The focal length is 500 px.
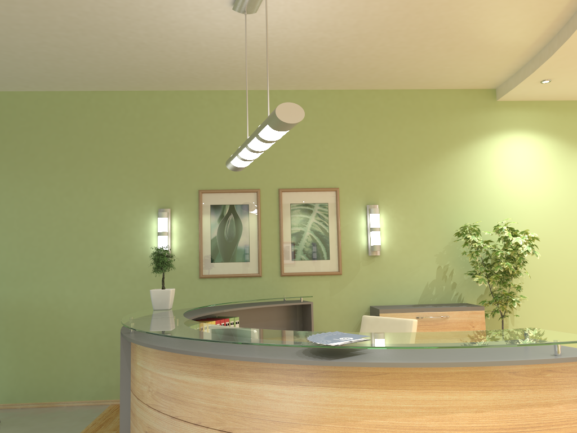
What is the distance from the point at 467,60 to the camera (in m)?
5.12

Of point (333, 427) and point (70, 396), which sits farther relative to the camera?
point (70, 396)

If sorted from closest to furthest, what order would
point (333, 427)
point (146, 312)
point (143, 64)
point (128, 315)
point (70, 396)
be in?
point (333, 427) < point (128, 315) < point (146, 312) < point (143, 64) < point (70, 396)

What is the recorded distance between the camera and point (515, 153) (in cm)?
593

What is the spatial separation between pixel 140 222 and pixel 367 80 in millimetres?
3013

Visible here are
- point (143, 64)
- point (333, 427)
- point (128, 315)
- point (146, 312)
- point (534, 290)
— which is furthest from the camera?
point (534, 290)

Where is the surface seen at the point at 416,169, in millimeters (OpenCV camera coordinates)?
(1494, -551, 5849)

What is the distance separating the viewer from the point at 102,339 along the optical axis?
547 centimetres

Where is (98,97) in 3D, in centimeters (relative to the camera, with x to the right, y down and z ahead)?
(-218, -136, 574)

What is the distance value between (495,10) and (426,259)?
8.95 feet

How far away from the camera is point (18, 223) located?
5549 mm

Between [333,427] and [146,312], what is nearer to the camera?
[333,427]

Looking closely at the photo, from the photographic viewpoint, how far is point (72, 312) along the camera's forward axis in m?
5.49

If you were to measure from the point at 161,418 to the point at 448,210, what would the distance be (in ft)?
14.1

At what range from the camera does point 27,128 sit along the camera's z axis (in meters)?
5.66

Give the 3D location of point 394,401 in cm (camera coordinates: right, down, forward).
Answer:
(41, 72, 195)

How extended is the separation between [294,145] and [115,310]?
2.74 metres

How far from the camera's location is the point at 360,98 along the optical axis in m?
5.90

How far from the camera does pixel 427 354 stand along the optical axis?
205 cm

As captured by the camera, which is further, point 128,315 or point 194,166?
point 194,166

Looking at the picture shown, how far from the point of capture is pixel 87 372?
5.43 m

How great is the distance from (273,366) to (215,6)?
2.98 meters

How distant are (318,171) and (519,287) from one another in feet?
8.26
